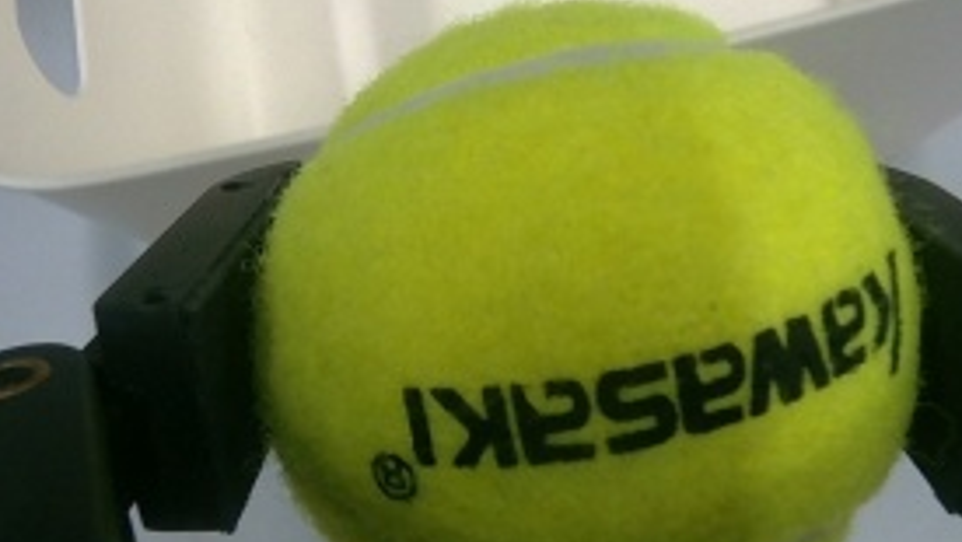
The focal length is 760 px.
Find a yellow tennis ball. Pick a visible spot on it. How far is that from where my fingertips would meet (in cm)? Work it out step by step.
Where the fingertips would meet: at (569, 271), depth ≈ 11.2 cm
Yellow tennis ball: at (589, 288), depth ≈ 6.4 cm
Ahead = object depth − fingertip depth = 6.4 − 11.2 = -4.8 cm
Right of the fingertips ≈ -0.2 cm
Down from the fingertips ≈ -0.1 cm
Straight-line distance = √(ahead² + right² + down²) = √((-4.8)² + (-0.2)² + (-0.1)²) = 4.8 cm
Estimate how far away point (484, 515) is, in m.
0.067
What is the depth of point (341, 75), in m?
0.279
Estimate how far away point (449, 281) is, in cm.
6.5
